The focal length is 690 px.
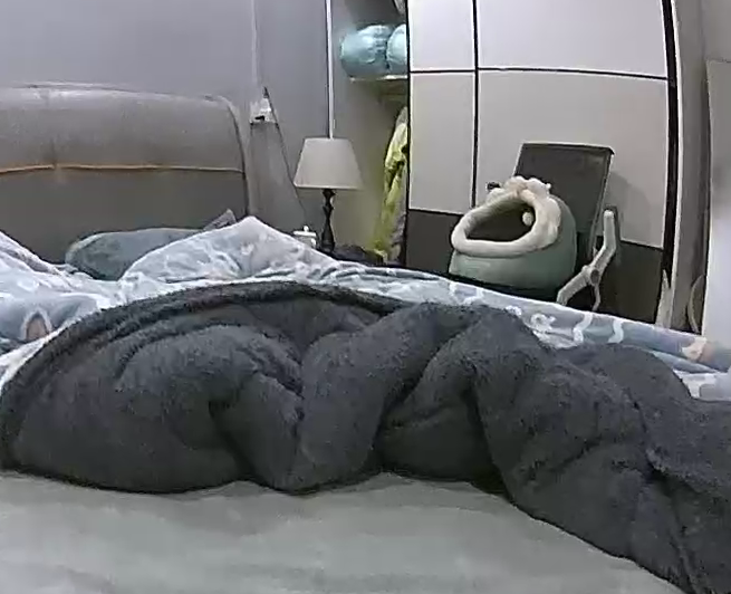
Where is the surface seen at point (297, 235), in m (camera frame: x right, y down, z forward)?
(-0.255, -0.239, 2.656)

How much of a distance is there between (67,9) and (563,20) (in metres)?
1.72

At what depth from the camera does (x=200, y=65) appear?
96.69 inches

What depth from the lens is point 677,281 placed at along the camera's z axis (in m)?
2.27

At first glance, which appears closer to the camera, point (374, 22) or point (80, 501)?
point (80, 501)

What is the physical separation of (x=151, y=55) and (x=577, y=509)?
2188mm

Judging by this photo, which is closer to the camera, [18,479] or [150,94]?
[18,479]

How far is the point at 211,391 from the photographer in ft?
1.92

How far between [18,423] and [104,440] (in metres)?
0.10

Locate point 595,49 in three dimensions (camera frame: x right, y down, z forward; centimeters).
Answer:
(88.1, -91.6, 230.0)

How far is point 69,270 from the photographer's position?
6.027 ft

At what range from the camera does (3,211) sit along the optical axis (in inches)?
67.74

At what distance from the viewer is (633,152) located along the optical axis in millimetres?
2261

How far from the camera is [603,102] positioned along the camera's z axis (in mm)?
2309

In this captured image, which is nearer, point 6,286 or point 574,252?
point 6,286

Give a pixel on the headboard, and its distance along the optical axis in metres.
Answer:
(22, 174), 1.778 metres

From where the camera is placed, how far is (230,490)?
24.13 inches

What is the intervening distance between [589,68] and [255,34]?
129.7 cm

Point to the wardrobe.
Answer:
(547,96)
